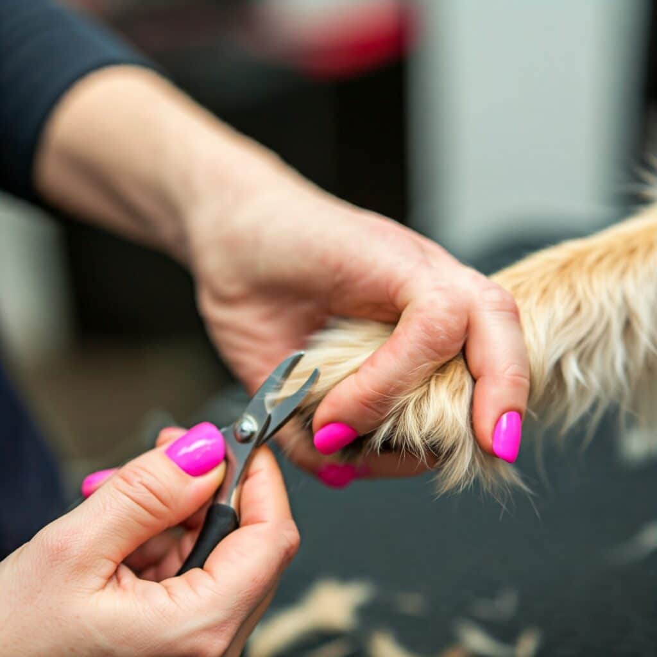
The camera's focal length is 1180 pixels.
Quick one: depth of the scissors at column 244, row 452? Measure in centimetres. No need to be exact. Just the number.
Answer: 37
